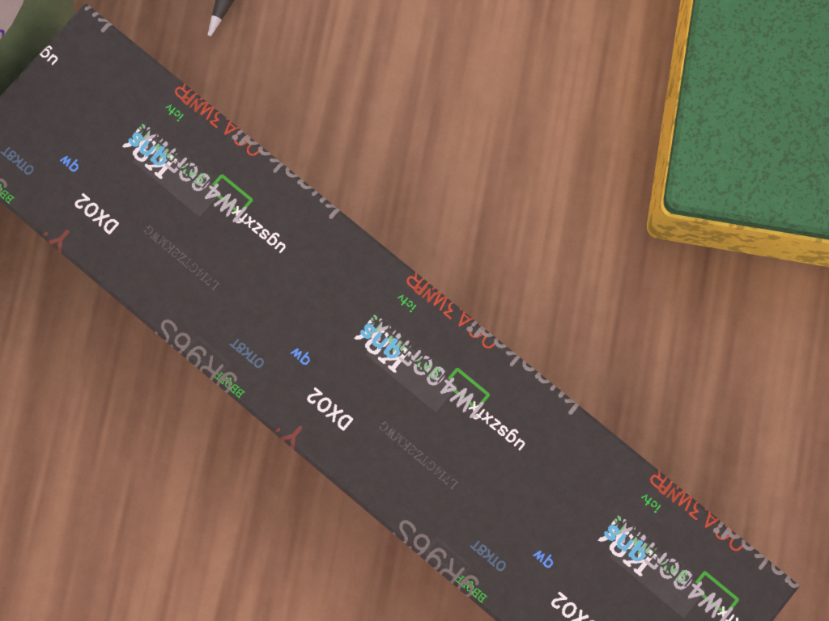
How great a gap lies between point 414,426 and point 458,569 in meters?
0.031

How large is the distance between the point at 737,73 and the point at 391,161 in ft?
0.281

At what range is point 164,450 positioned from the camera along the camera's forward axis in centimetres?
34.2

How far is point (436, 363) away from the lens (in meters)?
0.308

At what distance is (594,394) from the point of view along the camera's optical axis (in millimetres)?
344

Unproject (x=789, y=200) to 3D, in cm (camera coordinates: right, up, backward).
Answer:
(8.3, 2.4, -31.8)

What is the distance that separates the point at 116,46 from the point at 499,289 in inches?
4.17

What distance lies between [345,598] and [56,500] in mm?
72

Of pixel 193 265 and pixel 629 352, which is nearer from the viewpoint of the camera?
pixel 193 265

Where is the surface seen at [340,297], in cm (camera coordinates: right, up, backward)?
(-1.6, 0.3, -31.0)

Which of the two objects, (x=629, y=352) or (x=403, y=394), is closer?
(x=403, y=394)

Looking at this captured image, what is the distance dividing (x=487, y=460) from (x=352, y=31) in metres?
0.120

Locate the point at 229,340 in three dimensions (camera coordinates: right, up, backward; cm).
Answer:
(-4.0, -0.6, -30.9)

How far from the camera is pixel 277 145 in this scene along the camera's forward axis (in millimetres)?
355

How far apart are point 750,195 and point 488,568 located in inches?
3.96

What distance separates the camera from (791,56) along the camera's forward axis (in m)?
0.324

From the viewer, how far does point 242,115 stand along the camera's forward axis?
0.356 m

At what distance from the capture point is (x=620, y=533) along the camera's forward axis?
0.989ft

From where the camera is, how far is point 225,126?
1.040ft

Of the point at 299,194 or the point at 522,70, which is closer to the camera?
the point at 299,194

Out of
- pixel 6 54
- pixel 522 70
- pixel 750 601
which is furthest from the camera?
pixel 522 70

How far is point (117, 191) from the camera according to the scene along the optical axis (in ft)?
1.033

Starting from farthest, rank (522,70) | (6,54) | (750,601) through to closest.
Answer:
1. (522,70)
2. (6,54)
3. (750,601)
